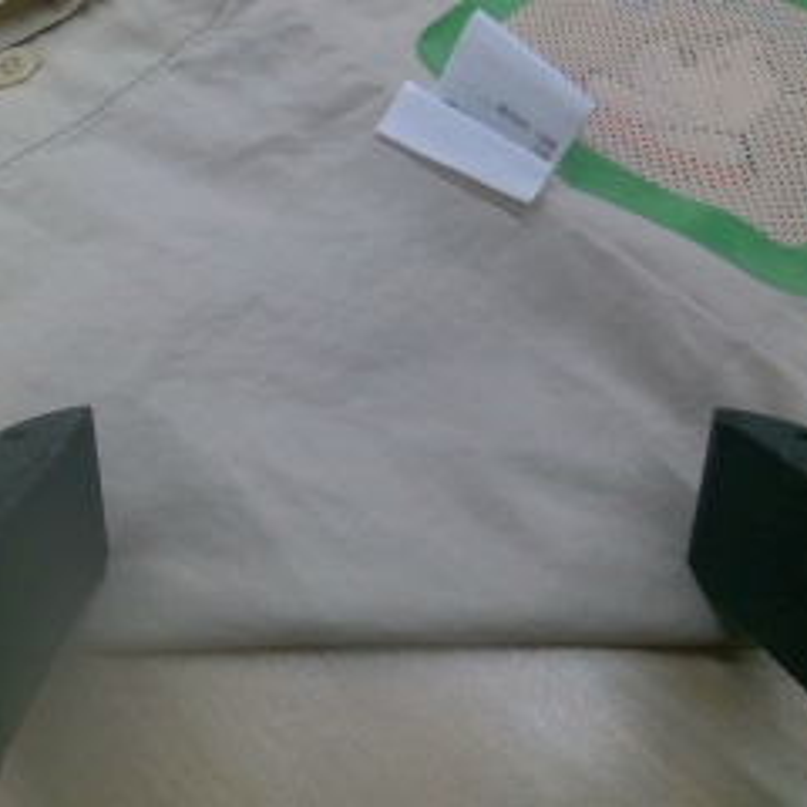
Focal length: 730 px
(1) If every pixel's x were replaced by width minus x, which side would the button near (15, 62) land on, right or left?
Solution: Right
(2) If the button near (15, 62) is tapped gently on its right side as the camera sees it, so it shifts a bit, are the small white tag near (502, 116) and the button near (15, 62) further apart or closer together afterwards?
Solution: Further apart
